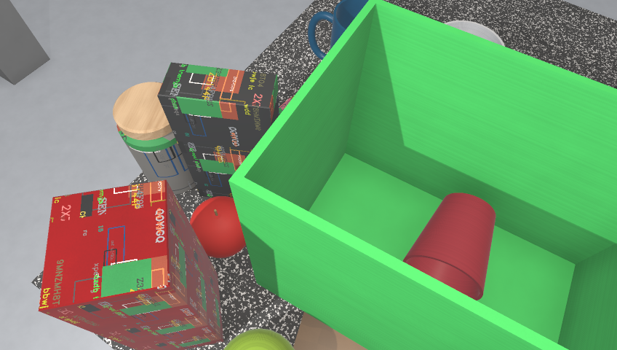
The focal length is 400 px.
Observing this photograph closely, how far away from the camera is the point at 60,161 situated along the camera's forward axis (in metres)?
1.46

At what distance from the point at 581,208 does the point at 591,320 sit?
10.2 cm

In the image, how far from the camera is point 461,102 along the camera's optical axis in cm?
35.5

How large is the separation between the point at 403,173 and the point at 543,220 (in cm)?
15.3

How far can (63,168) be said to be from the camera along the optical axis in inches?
56.83

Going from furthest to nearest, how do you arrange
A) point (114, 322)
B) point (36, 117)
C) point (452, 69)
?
point (36, 117) → point (452, 69) → point (114, 322)

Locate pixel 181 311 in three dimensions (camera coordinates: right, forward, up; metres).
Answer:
(-0.086, 0.272, -0.092)

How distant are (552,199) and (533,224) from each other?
51mm

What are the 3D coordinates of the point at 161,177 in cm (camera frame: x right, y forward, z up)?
(-16.0, 43.7, -0.3)

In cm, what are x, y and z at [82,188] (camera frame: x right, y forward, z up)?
(-79.0, 140.6, -4.7)

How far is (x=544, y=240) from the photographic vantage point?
0.44 m

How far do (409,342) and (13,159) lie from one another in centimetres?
163.6

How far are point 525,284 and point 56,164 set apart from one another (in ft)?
5.05

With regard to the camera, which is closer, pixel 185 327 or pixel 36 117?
pixel 185 327

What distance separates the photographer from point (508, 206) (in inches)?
16.90

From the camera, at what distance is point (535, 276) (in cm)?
43.7

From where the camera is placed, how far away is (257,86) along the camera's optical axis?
0.33 meters

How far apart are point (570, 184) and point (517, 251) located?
0.12 meters

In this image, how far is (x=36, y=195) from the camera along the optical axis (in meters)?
1.39

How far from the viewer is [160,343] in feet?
1.13

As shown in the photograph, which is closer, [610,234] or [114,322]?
[114,322]

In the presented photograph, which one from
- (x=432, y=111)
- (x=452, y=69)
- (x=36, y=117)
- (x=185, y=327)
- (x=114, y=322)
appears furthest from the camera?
(x=36, y=117)

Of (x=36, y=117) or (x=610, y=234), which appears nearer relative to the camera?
(x=610, y=234)
